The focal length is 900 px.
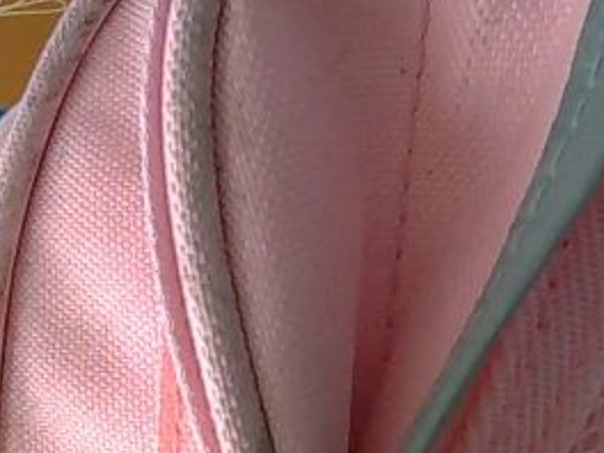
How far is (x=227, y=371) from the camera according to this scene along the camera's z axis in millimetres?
80

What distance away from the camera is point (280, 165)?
87 mm

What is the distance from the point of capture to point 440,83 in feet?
0.330

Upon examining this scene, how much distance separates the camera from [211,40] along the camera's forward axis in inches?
3.36

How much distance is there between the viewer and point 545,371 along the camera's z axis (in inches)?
3.99

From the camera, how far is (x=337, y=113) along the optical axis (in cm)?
9.5

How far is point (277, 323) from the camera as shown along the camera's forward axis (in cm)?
8.3

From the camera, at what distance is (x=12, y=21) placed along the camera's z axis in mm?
736

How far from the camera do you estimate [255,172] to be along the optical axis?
0.085m
